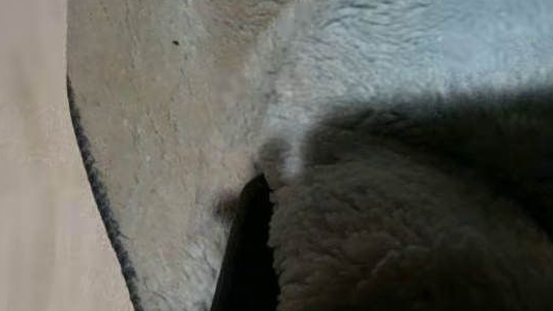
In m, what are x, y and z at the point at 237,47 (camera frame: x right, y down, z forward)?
(-0.008, -0.022, 0.142)

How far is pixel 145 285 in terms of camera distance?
0.148 metres

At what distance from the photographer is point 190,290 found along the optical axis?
0.459 ft

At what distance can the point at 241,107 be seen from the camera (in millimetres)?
137

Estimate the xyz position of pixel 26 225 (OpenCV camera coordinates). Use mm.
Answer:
(-60, 17, 156)

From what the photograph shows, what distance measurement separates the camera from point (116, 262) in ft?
0.502

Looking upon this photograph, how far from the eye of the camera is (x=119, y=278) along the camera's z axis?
0.153 m

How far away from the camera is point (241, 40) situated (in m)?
0.142

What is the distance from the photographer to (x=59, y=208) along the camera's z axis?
156 mm

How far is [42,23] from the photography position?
0.161 meters

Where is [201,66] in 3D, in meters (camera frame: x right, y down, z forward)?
(-0.016, -0.019, 0.144)

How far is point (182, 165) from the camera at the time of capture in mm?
143
